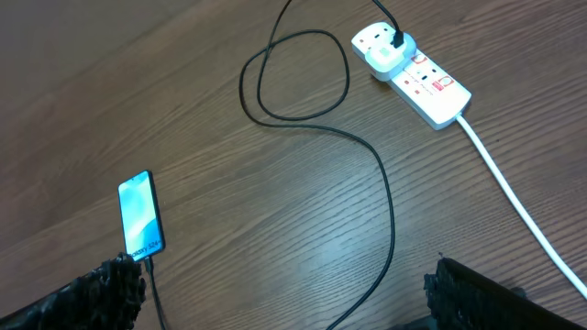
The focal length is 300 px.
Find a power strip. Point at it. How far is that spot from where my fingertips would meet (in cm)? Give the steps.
Where the fingertips would meet: pixel (290, 273), depth ≈ 9.5 cm
Power strip: pixel (426, 87), depth ≈ 42.3 cm
Forward = object depth − fingertip depth = 42.3 − 9.5 = 32.8 cm
Right of the fingertips ≈ 19.5 cm
Down from the fingertips ≈ -14.4 cm
Straight-line distance = √(forward² + right² + down²) = √(32.8² + 19.5² + (-14.4)²) = 40.8 cm
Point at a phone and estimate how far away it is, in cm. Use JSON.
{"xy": [138, 197], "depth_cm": 55.0}
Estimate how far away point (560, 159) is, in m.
0.366
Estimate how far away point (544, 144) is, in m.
0.377
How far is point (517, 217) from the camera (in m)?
0.361
